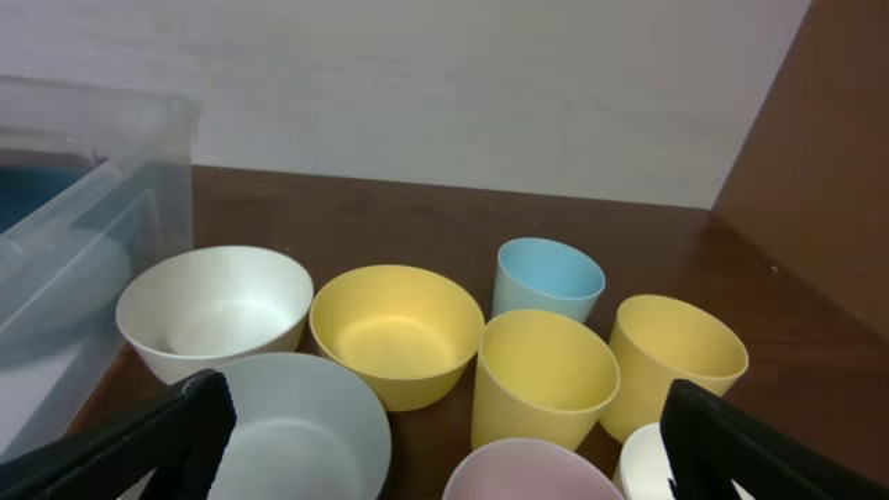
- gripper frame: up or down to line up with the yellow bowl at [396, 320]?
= down
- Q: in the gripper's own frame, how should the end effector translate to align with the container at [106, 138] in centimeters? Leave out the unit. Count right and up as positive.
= [-26.6, 0.4]
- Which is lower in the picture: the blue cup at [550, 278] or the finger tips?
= the finger tips
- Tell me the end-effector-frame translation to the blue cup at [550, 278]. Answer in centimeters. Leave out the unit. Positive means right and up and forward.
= [8.5, -9.7, 24.0]
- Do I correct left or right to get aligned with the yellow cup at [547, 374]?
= right
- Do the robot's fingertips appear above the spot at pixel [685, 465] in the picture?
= yes
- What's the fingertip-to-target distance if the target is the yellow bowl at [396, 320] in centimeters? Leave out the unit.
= 27.4
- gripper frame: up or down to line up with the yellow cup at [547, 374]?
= down
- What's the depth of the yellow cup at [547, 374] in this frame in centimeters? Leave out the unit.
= 28.2
